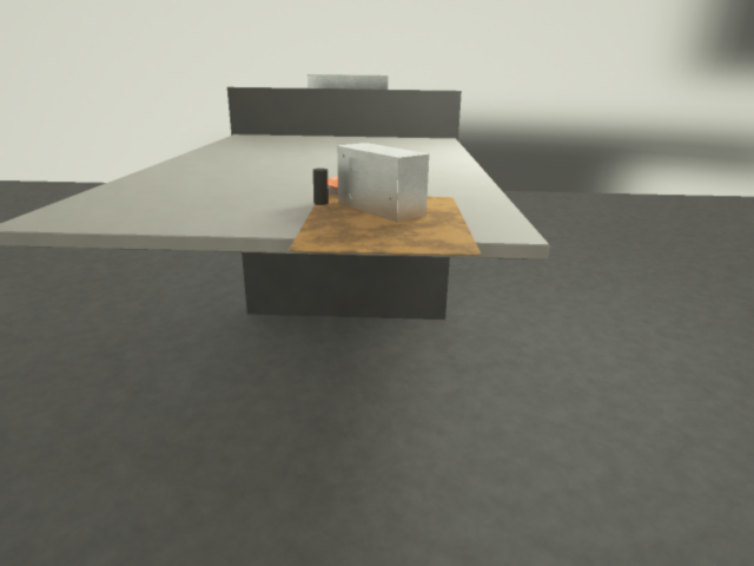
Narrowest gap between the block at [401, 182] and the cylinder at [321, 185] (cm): 2.1 cm
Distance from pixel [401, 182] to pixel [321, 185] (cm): 20.8 cm
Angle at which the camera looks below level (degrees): 22 deg
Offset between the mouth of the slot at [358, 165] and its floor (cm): 0.5 cm
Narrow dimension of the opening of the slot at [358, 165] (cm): 2.5 cm
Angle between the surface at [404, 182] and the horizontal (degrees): 90 deg
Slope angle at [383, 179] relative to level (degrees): 90 deg
